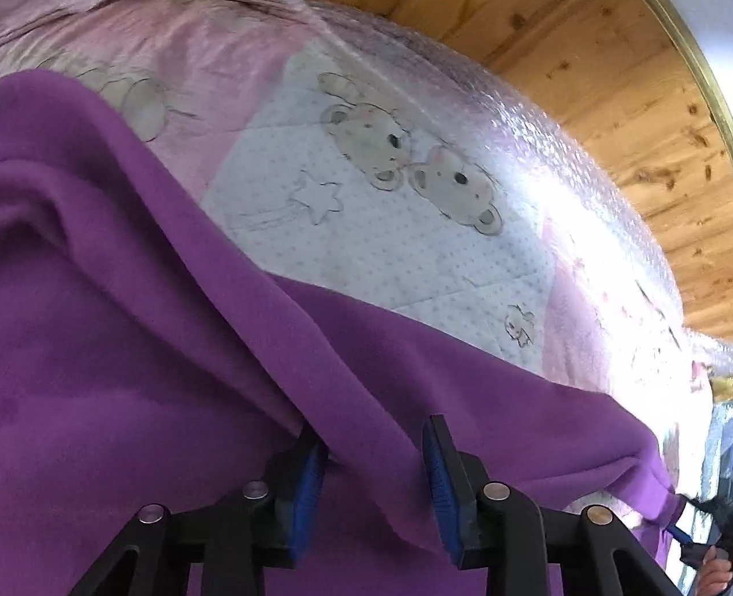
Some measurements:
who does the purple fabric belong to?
i can't tell who owns it from the photo.
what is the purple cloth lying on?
it's on a pink and white covering printed with cartoon bears.
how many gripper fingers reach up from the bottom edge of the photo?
there are two gripper fingers coming up from the bottom edge.
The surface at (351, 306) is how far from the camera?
About 5.8 inches
